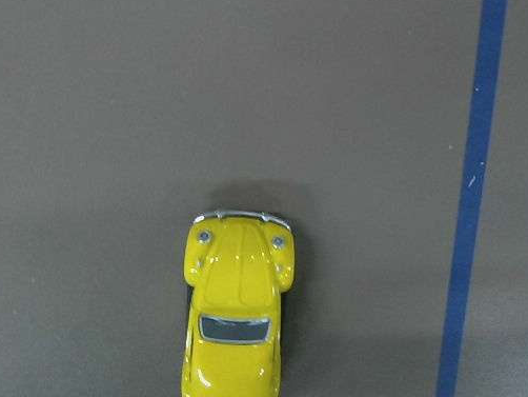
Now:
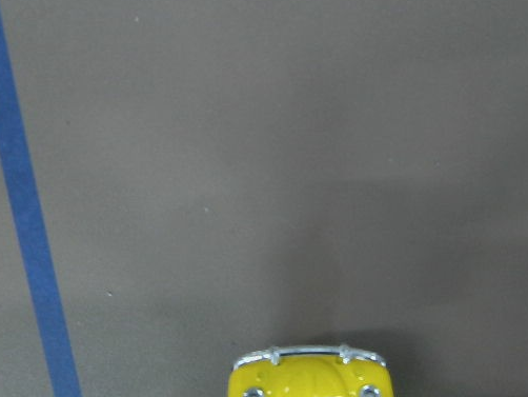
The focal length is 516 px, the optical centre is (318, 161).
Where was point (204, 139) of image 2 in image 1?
out of view
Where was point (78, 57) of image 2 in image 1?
out of view
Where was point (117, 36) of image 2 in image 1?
out of view
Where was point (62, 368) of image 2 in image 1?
out of view
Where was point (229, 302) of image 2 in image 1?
out of view
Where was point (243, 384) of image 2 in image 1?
moved
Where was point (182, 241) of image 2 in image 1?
out of view
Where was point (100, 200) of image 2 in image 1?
out of view
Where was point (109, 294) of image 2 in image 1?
out of view
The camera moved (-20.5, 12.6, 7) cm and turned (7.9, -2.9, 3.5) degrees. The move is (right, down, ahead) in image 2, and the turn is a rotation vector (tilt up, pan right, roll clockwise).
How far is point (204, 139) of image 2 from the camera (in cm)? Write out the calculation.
Match in image 1: out of view, so can't triangulate
Depth by eye ~ 17.2 cm
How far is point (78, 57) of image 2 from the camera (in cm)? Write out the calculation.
Match in image 1: out of view, so can't triangulate
Depth by eye ~ 16.6 cm
